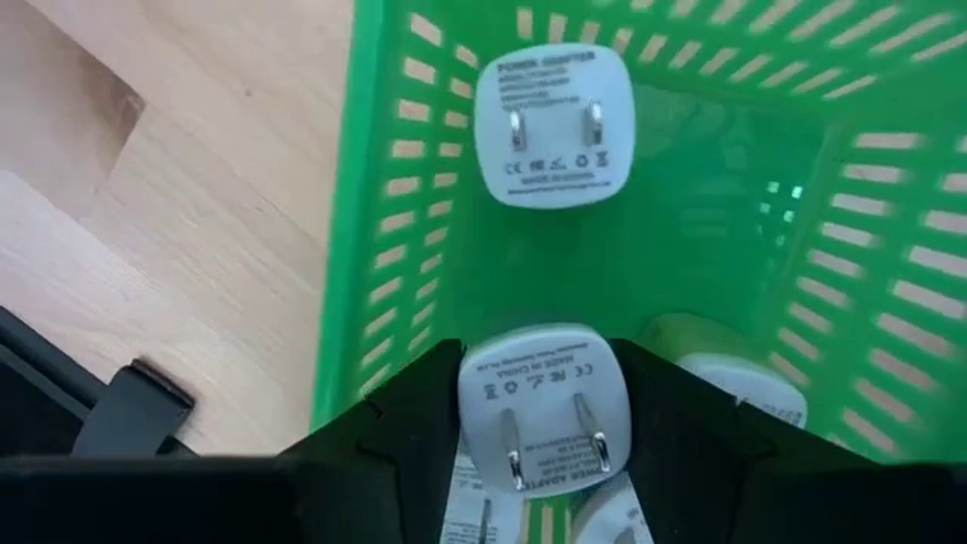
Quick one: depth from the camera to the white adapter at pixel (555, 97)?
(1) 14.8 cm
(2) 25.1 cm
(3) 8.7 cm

(3) 8.7 cm

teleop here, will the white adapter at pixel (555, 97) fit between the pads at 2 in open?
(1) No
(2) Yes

(2) Yes

